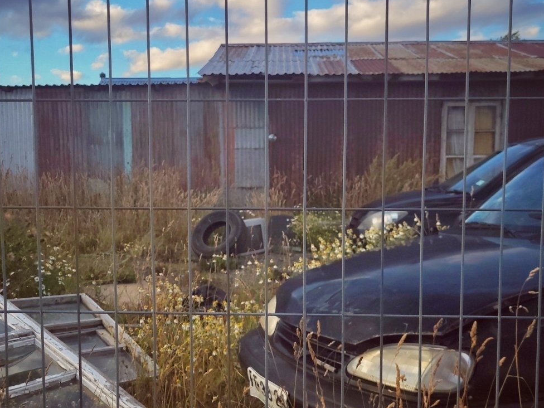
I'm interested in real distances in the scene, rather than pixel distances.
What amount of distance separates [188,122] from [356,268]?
1234 millimetres

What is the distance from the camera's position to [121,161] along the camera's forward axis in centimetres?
497

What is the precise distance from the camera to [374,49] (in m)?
3.34

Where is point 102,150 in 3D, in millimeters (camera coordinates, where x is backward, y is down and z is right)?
(-4430, -406, -1278)

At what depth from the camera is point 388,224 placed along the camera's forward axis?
152 inches

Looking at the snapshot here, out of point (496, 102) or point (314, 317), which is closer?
point (314, 317)

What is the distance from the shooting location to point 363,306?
8.23 feet

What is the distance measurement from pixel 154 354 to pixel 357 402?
808 millimetres

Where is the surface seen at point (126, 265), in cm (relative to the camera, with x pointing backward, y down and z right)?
(-461, 49, -115)

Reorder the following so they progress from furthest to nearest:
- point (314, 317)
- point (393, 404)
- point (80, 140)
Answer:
1. point (80, 140)
2. point (314, 317)
3. point (393, 404)

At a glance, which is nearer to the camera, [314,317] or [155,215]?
[314,317]

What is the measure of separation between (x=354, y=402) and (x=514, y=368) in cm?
64

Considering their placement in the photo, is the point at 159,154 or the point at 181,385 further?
the point at 159,154

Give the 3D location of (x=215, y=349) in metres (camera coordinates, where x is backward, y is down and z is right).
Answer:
(-3.12, 0.78, -0.30)

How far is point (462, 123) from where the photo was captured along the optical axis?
420 cm

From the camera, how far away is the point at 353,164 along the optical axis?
448cm

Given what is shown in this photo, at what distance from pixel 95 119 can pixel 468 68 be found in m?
3.08

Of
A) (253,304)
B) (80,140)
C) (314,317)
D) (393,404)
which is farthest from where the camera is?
(80,140)

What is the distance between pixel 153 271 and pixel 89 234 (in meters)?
2.76

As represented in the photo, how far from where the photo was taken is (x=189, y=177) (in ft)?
7.07

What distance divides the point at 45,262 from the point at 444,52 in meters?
3.01

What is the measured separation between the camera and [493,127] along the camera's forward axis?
3.46 m

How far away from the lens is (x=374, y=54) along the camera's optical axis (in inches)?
131
